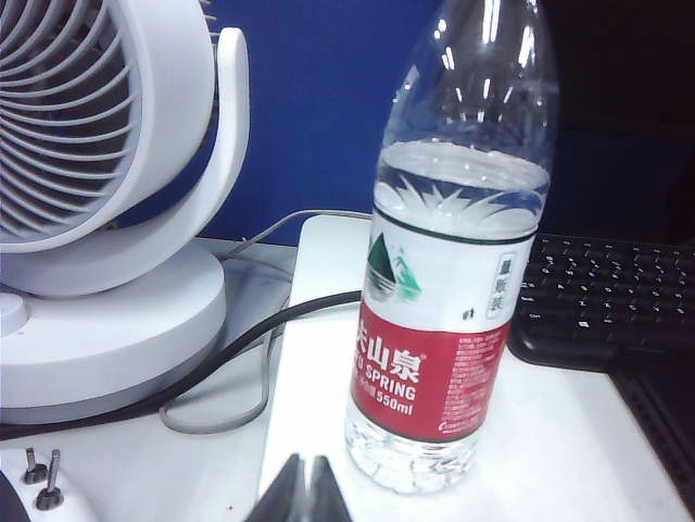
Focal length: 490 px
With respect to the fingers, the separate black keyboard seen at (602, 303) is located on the right.
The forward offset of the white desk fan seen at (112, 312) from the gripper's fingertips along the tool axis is 19.6 cm.
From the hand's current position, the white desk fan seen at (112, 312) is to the left.
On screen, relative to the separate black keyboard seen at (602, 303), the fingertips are lower.
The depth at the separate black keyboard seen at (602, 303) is 35.0 cm.
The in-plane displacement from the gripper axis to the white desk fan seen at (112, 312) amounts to 14.9 cm to the left and 10.2 cm down.
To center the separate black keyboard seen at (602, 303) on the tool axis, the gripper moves 18.0 cm to the right and 11.6 cm down.
